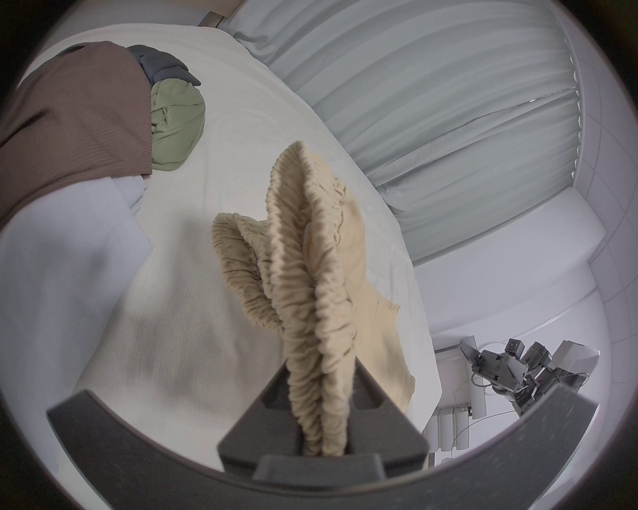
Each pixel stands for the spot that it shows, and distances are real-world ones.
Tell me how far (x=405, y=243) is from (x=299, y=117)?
1.623 m

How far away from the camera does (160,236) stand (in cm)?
11.8

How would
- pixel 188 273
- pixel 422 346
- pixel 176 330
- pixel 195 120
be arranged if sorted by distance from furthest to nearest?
pixel 422 346
pixel 195 120
pixel 188 273
pixel 176 330

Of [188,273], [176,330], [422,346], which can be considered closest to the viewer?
[176,330]

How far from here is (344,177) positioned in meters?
0.637

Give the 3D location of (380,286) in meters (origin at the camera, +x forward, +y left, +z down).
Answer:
(0.453, -0.169, 0.084)

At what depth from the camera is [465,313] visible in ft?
5.059

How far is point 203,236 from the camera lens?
0.500 feet

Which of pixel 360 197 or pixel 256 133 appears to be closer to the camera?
pixel 256 133

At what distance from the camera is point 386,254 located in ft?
2.166

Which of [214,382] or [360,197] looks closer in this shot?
[214,382]

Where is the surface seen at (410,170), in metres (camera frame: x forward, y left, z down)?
(1.170, -0.718, -0.664)

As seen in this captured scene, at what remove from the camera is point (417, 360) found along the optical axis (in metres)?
0.508

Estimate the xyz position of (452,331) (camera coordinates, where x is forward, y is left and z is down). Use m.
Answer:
(1.827, -1.779, 1.020)

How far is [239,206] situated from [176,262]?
104 mm

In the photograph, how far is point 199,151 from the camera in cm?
17.5

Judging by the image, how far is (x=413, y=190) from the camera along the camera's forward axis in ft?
4.066

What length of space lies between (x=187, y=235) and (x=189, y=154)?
106 millimetres

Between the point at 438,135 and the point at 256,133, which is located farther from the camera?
the point at 438,135

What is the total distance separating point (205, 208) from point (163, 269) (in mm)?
81

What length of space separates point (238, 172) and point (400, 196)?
1393 mm

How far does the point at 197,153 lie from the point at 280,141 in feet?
0.748

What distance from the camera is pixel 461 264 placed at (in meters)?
1.653
